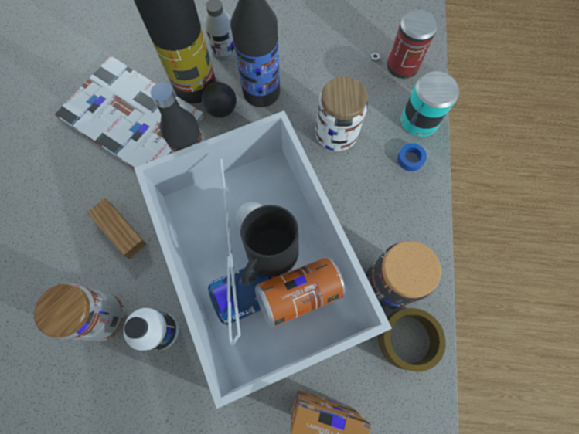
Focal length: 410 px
Estimate the camera's range to the ball located at <219, 100>. Measure in cm. 76 centimetres
what depth is the bottle located at <175, 120> at
Measure in cm. 61 centimetres
Which is closer to where the photo was taken from, the mug located at <269, 239> or the surface at <356, 30>? the mug located at <269, 239>
Distance of the surface at <234, 293> from the lens (cm)? 63 centimetres
